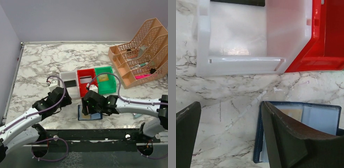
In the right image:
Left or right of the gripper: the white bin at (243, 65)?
Right
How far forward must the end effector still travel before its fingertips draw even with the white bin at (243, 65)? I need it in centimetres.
5.3 centimetres
